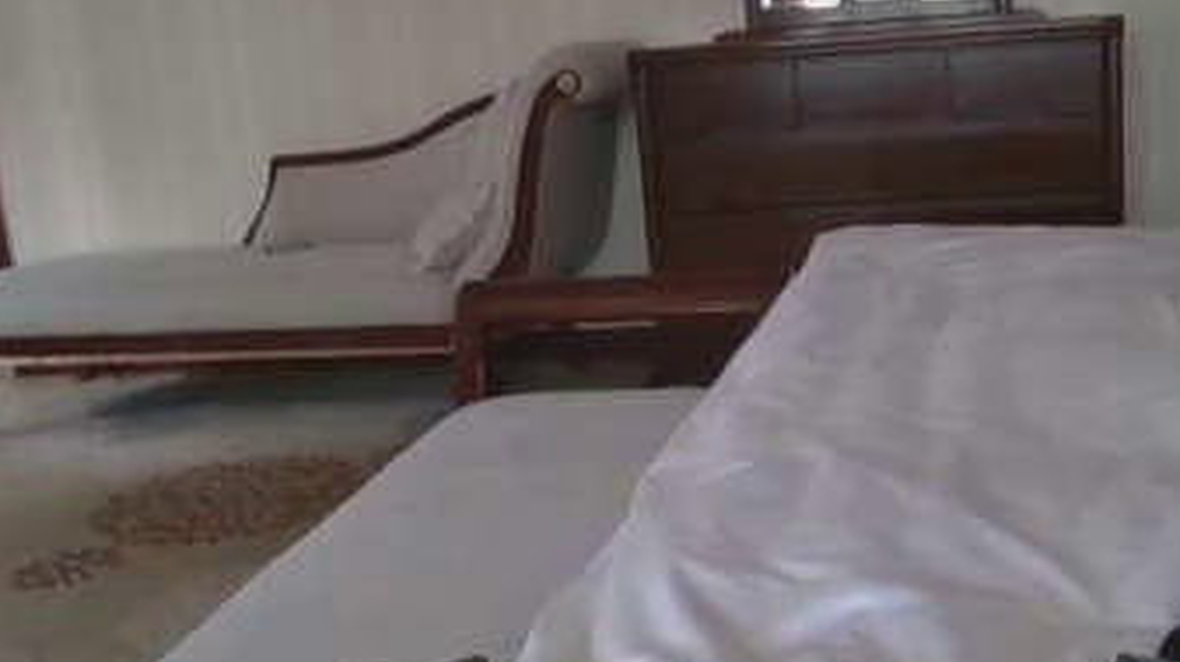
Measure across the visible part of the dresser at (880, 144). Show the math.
Real size ~ 114.1 cm
Edges: (641, 163), (1123, 125)
Size in pixels = sqrt((1123 - 641)**2 + (163 - 125)**2) = 483 px
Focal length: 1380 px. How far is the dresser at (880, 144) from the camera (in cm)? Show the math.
Distance from the camera = focal length * real size / size in pixels = 1380 * 114.1 / 483 = 326.0 cm
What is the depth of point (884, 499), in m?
0.851
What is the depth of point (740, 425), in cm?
108.1
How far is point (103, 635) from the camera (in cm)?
229.5
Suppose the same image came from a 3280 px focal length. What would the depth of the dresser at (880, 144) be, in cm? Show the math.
Distance from the camera = focal length * real size / size in pixels = 3280 * 114.1 / 483 = 774.8 cm
